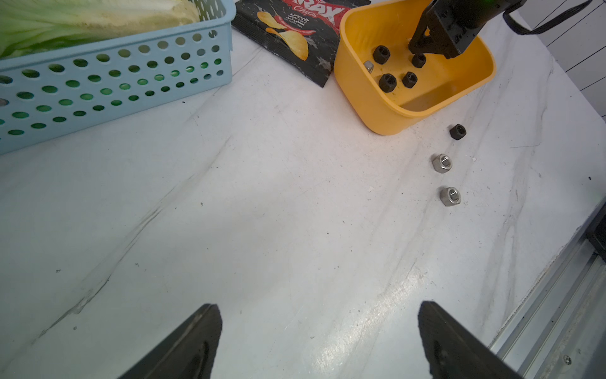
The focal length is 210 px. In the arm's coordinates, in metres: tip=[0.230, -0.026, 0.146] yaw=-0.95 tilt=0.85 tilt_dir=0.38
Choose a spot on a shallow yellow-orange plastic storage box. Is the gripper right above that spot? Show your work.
Shallow yellow-orange plastic storage box: pixel (370, 108)
Spot straight below the gripper: (277, 289)
Gap right in the image ~ 0.105 m
Gap up in the image ~ 0.200 m
Image right, in the arm's axes = (cos(yaw), sin(yaw)) = (cos(-0.95), sin(-0.95)) = (0.582, -0.813)
Image up, in the arm's axes = (-sin(yaw), cos(yaw)) = (0.813, 0.582)
Move = gap right * image right + gap up * image up = 0.105 * (0.582, -0.813) + 0.200 * (0.813, 0.582) = (0.224, 0.031) m
Target = tip + move = (0.230, -0.026) + (0.224, 0.031) = (0.454, 0.005) m
Distance to move = sqrt(0.224**2 + 0.031**2) = 0.226 m
Lined up (within 0.02 m)? 0.226 >= 0.02, so no
